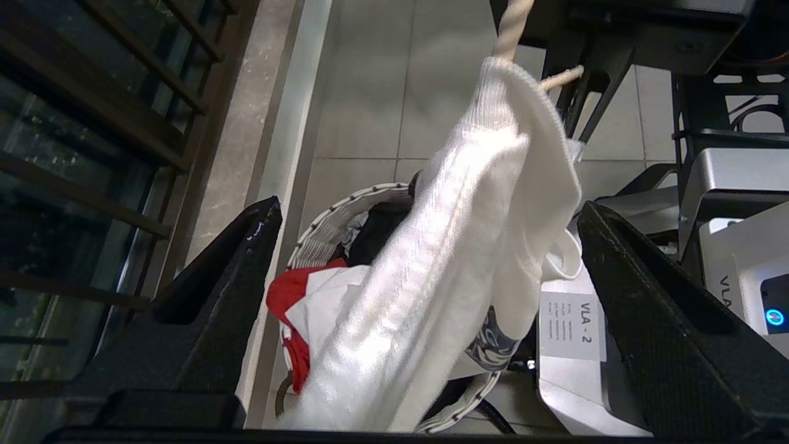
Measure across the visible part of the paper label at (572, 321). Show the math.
True size ≈ 9.7 cm
Opposite edges: (571, 357), (574, 293)
Size in pixels = √((574 − 571)² + (357 − 293)²) = 64 px
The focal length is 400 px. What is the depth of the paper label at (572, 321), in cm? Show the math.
Depth = focal length × true size ÷ size in pixels = 400 × 9.7 ÷ 64 = 60.6 cm
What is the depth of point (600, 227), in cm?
10.8
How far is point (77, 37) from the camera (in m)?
0.579
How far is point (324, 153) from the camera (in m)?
1.092
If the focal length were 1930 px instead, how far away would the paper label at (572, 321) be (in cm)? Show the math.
Depth = focal length × true size ÷ size in pixels = 1930 × 9.7 ÷ 64 = 292.5 cm
